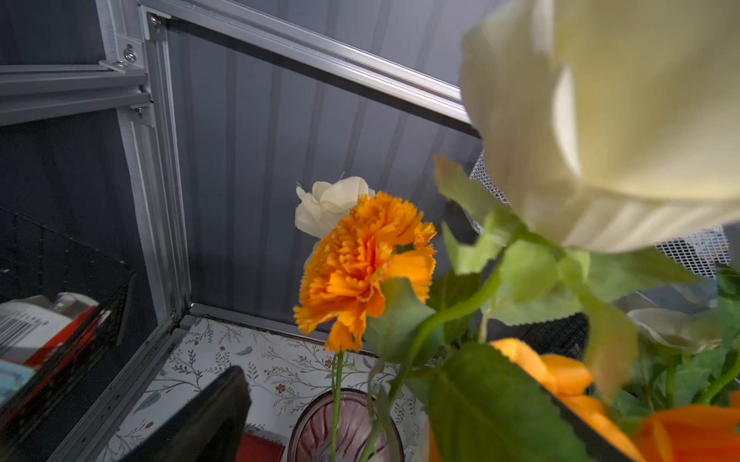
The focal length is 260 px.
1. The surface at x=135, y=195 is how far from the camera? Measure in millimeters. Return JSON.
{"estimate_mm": 367}
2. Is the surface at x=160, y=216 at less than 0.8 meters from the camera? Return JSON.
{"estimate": true}
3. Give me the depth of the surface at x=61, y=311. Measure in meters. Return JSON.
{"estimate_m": 0.146}
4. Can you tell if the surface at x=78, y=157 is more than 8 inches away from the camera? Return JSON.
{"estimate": true}
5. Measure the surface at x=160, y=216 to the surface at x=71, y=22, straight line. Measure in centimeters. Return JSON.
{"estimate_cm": 23.1}
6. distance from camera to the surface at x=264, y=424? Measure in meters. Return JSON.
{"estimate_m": 0.388}
